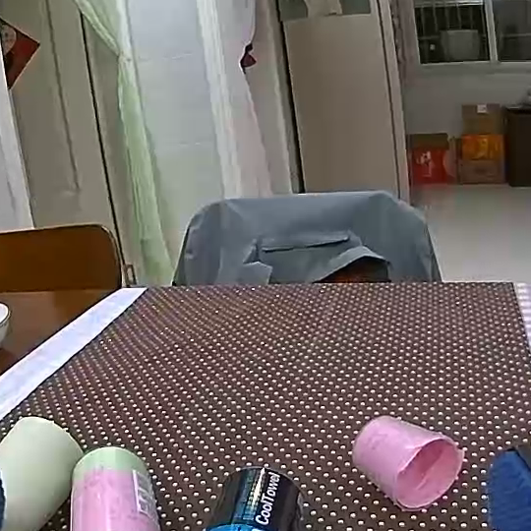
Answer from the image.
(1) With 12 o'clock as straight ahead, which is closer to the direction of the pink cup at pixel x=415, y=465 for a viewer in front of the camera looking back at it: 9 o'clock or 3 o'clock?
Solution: 9 o'clock.
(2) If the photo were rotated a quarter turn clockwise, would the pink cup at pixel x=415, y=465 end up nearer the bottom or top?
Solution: Bottom.
